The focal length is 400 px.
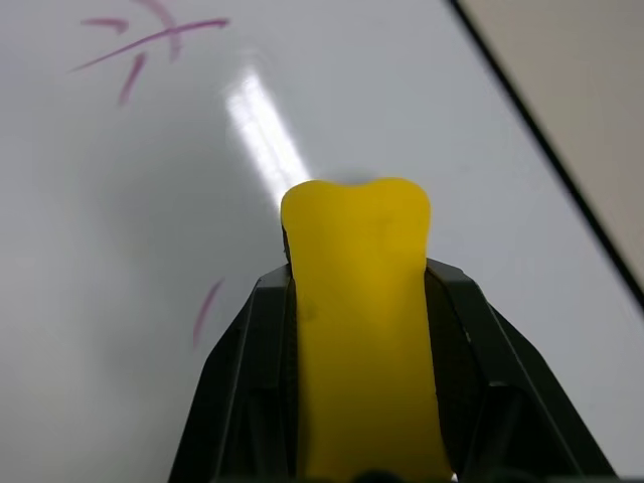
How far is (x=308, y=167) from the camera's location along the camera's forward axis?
0.392ft

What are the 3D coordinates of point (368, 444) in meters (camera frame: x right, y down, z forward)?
(0.010, 0.038, 0.074)

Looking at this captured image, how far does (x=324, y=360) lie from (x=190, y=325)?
0.05 meters

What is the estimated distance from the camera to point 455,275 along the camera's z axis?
0.08m

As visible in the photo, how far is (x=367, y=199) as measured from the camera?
0.297 feet

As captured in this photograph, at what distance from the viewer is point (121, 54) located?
12.0cm

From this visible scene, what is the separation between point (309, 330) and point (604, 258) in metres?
0.10

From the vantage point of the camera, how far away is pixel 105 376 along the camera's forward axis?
10.5cm

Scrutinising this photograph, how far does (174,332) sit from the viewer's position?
10.7cm

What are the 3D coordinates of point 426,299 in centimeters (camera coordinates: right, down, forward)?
(2.3, 1.2, 8.5)

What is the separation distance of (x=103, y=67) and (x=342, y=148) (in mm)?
77

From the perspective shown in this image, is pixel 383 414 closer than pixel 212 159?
Yes

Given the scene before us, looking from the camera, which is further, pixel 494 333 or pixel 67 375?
pixel 67 375

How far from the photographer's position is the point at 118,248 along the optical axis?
0.11m

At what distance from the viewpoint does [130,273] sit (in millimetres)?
110

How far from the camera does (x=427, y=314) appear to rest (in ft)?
0.28

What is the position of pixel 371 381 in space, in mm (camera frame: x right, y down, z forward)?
(11, 28, 77)

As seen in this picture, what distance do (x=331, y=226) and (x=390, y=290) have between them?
0.02m

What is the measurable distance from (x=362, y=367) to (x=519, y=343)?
2.9 centimetres

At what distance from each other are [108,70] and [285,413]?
0.11m

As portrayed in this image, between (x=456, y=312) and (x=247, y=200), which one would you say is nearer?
(x=456, y=312)
